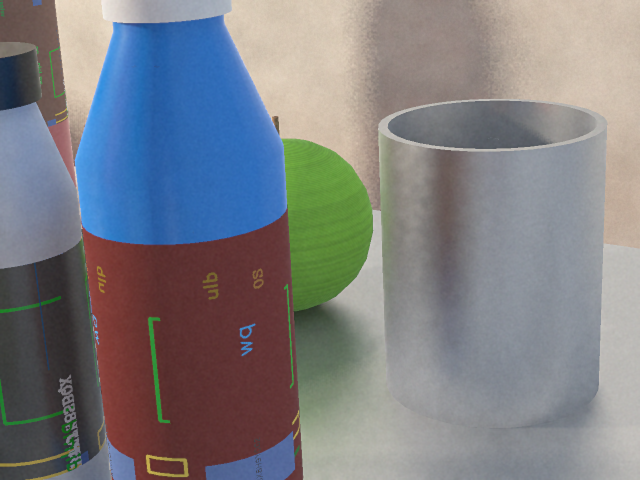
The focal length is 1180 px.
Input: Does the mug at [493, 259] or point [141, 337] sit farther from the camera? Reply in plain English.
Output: Of the mug at [493, 259] and point [141, 337], the one sitting further away is the mug at [493, 259].
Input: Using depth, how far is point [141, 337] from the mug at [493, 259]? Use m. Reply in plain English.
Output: Point [141, 337] and the mug at [493, 259] sit about 0.120 m from each other.
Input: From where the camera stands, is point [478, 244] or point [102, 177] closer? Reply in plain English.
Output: Out of point [478, 244] and point [102, 177], closest to the camera is point [102, 177].
